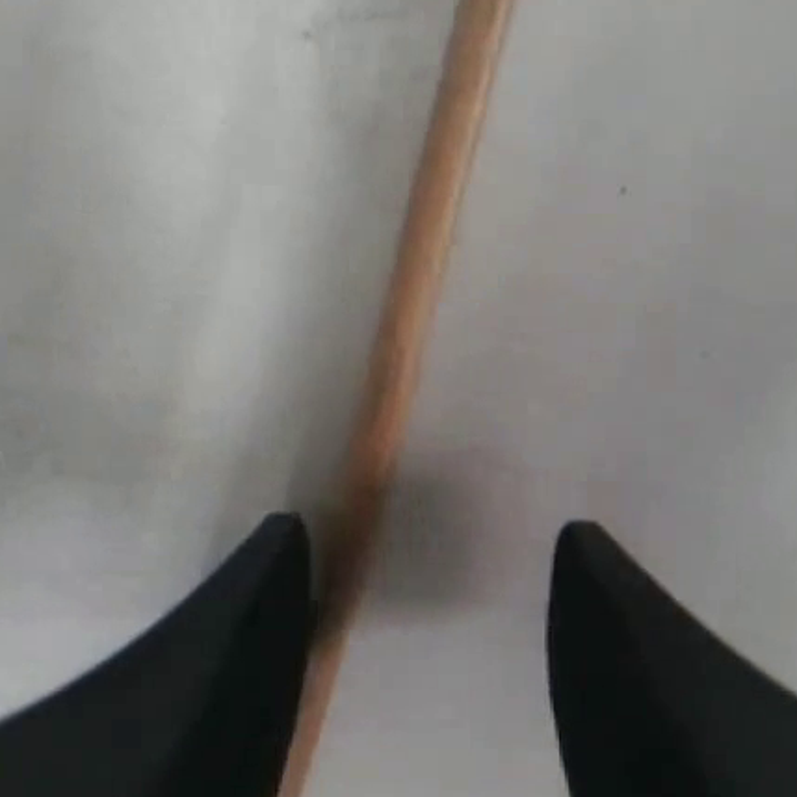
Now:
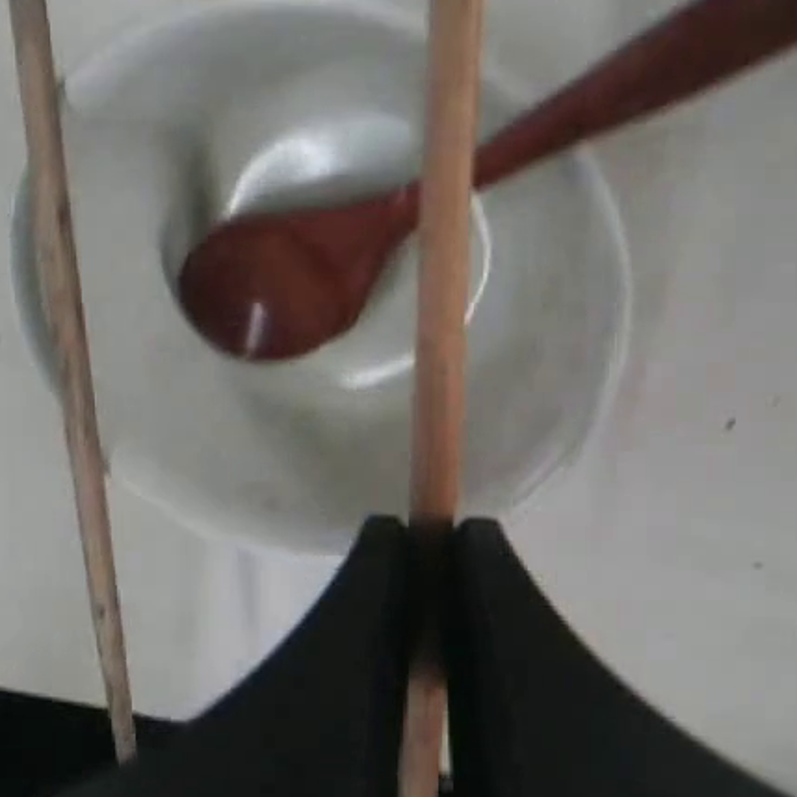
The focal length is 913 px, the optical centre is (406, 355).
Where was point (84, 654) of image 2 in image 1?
out of view
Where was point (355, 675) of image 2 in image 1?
on the gripper
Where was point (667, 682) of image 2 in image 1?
out of view
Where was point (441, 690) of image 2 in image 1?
on the gripper
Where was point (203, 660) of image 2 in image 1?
out of view
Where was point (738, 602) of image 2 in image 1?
out of view
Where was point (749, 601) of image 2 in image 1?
out of view
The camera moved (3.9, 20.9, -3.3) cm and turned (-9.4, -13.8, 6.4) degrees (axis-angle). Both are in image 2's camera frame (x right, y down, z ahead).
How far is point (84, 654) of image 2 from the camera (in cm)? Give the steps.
In image 1: out of view, so can't triangulate
Depth ≈ 30.4 cm
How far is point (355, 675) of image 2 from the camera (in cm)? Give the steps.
In image 1: it moves with the camera, so can't triangulate
Depth ≈ 7.8 cm
